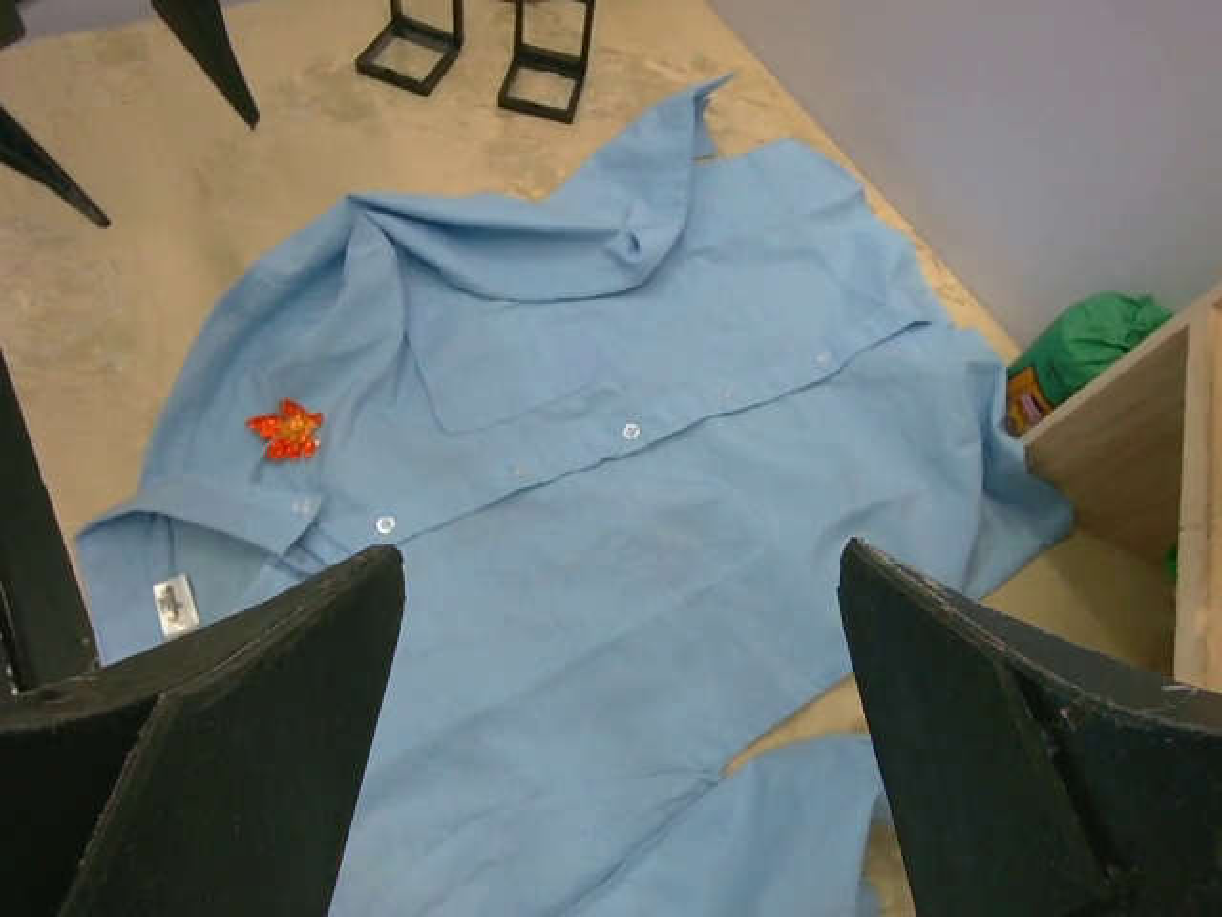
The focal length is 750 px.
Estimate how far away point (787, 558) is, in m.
0.50
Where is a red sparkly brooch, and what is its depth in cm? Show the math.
Position in the image: (291, 438)
Opposite edges: (267, 445), (322, 414)
Size in pixels = sqrt((322 - 267)**2 + (445 - 414)**2) = 63 px
True size ~ 4.0 cm
Depth = focal length * true size / size in pixels = 750 * 4.0 / 63 = 47.6 cm
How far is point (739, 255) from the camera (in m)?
0.63
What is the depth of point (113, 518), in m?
0.44
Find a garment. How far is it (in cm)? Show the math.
Position in the image: (621, 405)
Opposite edges: (325, 215), (736, 752)
Size in pixels = sqrt((736 - 325)**2 + (752 - 215)**2) = 676 px
True size ~ 46.0 cm
Depth = focal length * true size / size in pixels = 750 * 46.0 / 676 = 51.0 cm
